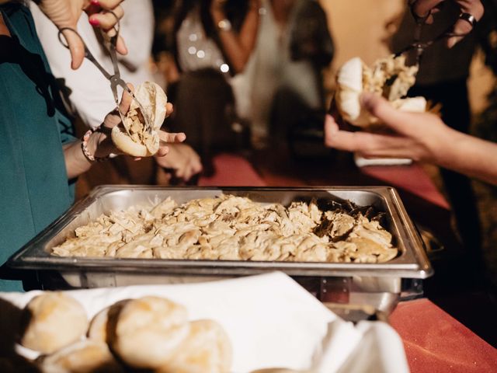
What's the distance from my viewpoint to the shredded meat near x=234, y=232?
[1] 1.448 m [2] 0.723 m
2
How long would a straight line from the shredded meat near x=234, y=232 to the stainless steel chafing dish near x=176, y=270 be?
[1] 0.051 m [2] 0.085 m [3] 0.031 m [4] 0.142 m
4
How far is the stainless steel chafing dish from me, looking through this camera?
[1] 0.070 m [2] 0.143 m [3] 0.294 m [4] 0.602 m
4
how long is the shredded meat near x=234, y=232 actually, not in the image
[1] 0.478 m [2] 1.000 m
1
